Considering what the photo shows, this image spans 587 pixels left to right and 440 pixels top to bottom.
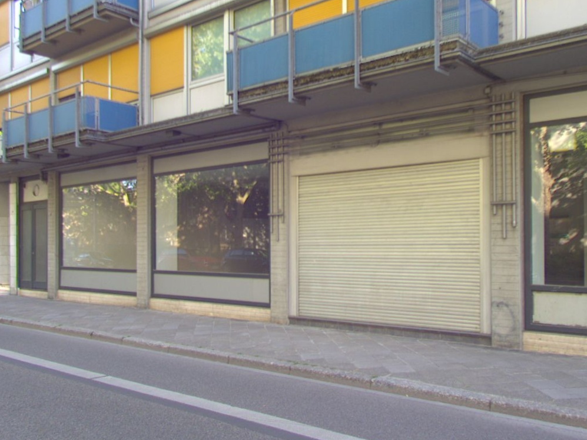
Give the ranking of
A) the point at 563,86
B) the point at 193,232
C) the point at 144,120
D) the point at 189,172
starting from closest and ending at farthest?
the point at 563,86
the point at 189,172
the point at 144,120
the point at 193,232

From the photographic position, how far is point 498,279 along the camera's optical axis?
26.6 feet

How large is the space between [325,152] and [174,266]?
5.18m

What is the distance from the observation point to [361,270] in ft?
31.5

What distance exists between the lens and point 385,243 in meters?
9.35

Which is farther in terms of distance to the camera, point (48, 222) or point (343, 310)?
point (48, 222)

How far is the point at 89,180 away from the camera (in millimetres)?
14517

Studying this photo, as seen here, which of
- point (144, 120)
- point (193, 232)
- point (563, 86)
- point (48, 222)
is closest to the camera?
point (563, 86)

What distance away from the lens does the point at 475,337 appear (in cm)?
836

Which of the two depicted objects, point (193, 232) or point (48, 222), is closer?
point (48, 222)

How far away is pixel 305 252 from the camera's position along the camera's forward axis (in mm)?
10314

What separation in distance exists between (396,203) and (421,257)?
902mm

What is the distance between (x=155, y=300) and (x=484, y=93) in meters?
8.00

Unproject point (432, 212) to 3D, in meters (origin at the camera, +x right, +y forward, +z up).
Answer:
(2.05, 8.86, 0.11)

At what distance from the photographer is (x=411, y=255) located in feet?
29.6

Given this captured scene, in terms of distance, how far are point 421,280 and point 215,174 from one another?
5539 mm

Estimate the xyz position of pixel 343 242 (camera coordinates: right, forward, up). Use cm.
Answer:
(83, 983, -36)

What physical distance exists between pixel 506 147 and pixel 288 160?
3790 mm

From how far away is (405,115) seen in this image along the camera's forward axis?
9047 mm

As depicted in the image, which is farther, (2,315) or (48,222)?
(48,222)

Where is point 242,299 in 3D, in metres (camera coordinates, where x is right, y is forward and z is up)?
(-0.98, 11.19, -1.49)

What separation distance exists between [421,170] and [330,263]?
7.15 feet

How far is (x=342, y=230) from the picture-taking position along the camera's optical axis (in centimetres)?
980
